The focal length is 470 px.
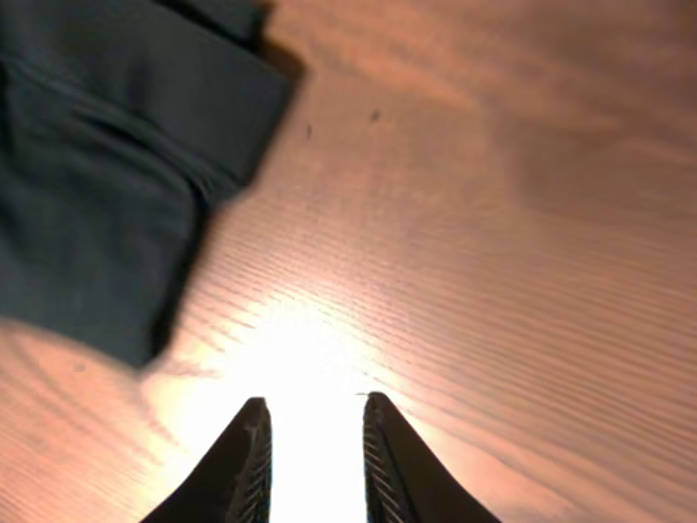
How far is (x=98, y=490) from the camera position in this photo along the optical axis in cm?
30.8

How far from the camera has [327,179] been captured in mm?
266

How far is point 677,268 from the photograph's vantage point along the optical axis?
238 millimetres

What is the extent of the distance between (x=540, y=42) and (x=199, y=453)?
30.4 cm

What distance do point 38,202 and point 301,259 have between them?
0.184m

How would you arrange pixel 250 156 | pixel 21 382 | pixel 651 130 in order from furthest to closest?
pixel 21 382 > pixel 250 156 > pixel 651 130

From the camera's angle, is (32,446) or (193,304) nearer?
(193,304)

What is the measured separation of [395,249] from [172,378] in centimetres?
16.3

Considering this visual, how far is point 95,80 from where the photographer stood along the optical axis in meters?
0.279

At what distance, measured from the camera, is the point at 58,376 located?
309mm

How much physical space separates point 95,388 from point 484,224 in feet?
0.877

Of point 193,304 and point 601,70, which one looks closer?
point 601,70

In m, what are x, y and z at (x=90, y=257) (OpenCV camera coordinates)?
(-0.167, -0.002, 0.293)

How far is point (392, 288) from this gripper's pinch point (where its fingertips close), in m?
0.173

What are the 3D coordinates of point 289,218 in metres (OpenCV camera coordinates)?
(-0.034, -0.025, 0.272)

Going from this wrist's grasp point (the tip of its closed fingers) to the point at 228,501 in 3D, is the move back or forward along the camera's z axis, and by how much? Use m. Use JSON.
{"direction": "back", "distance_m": 0.038}

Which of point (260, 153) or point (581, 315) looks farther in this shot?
point (260, 153)

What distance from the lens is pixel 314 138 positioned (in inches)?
10.48

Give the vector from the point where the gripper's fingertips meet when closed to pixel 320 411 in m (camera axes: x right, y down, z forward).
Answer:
(-0.010, 0.053, 0.181)

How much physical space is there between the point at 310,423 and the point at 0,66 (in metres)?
0.306

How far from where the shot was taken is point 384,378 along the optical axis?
267mm

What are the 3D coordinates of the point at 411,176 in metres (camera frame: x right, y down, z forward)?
(0.034, -0.046, 0.258)

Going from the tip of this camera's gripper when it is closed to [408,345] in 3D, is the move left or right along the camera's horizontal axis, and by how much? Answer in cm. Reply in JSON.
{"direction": "right", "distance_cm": 4.0}

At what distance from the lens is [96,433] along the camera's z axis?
30.5 cm

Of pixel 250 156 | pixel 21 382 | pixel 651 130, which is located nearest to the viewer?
pixel 651 130

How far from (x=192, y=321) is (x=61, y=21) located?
205 mm

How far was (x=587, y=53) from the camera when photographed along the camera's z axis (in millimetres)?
239
